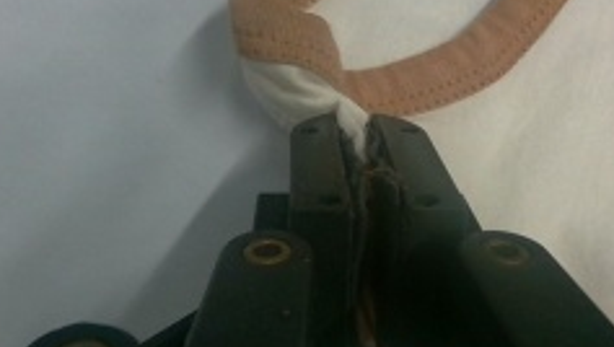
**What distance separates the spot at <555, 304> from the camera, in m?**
0.064

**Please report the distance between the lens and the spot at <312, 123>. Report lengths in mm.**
93

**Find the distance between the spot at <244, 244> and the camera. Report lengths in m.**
0.073

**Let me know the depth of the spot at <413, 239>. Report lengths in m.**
0.076

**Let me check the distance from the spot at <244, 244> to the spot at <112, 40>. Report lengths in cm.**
6.4

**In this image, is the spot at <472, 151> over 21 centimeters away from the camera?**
no

